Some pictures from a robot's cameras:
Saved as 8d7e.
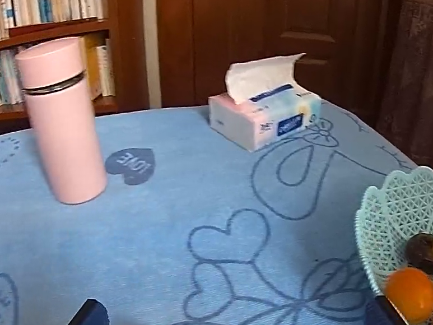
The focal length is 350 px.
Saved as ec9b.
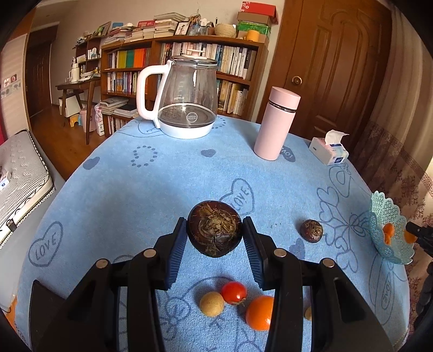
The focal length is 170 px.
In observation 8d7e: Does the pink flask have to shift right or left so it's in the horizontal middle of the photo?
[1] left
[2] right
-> 2
